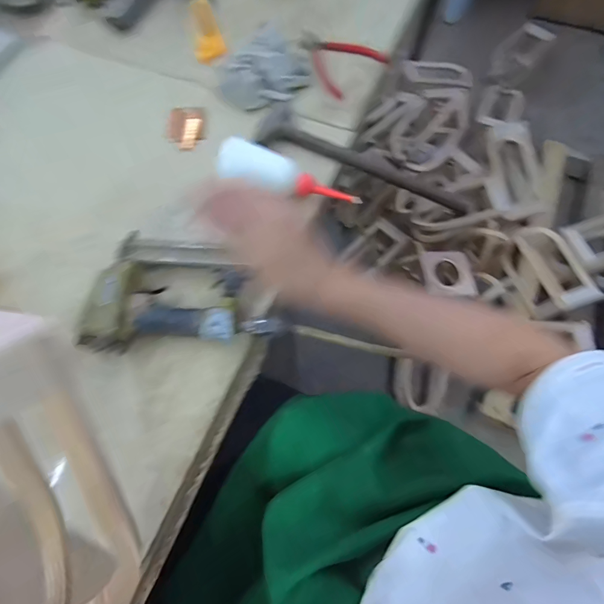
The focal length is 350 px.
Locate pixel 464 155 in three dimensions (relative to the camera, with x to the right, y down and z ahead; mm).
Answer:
(498, -448, 1070)

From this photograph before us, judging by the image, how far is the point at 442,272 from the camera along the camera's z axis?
112.3 cm

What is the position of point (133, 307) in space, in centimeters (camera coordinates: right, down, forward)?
(-19.5, 0.6, 40.3)

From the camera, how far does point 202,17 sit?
1.943 ft

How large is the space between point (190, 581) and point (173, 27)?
0.89 metres

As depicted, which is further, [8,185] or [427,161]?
[427,161]

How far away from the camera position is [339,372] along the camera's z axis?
1008 mm

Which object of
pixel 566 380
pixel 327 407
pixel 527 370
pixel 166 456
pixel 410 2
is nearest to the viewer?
pixel 566 380

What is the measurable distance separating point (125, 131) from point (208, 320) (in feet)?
1.29

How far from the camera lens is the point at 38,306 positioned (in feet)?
1.42

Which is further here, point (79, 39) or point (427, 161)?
point (427, 161)

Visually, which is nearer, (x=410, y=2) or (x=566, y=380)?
(x=566, y=380)

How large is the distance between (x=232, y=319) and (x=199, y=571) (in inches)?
16.29

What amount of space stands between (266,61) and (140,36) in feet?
0.87

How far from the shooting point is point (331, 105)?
0.53m

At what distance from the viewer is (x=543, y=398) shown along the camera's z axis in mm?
265

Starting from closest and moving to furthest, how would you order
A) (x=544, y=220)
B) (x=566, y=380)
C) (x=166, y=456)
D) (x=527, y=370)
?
1. (x=566, y=380)
2. (x=527, y=370)
3. (x=166, y=456)
4. (x=544, y=220)

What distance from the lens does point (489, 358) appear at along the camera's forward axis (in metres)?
0.30

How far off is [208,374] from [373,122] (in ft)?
4.18

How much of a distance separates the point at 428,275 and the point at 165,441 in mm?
708

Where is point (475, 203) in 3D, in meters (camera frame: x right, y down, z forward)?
(0.537, -0.305, 1.083)

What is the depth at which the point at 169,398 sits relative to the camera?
40.6 cm

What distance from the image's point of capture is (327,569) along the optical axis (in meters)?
0.37
